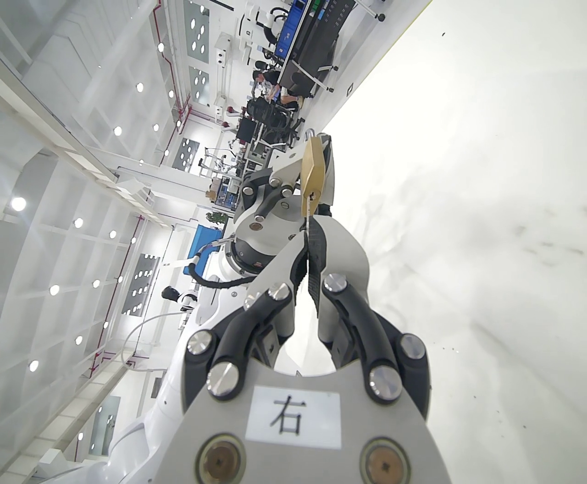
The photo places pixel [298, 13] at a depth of 2.2 m.
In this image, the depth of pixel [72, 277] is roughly 3.8 m.
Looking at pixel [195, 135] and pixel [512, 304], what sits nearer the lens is pixel [512, 304].
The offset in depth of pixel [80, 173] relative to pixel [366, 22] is 1.1 m.
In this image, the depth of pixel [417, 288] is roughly 0.2 m.
